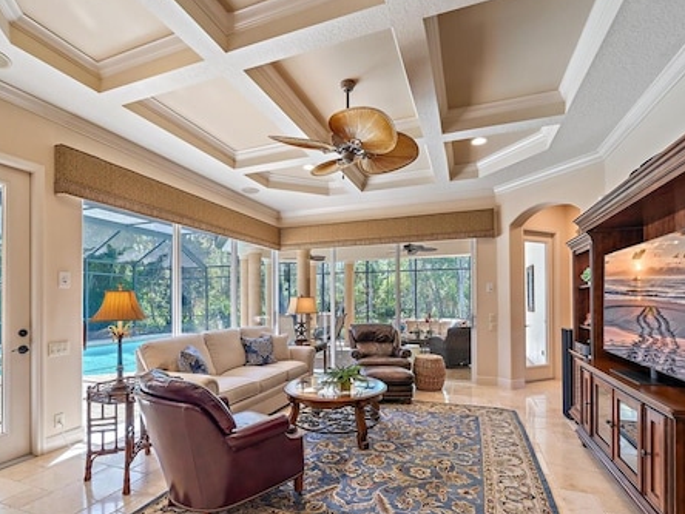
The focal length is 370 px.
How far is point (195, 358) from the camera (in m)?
3.691
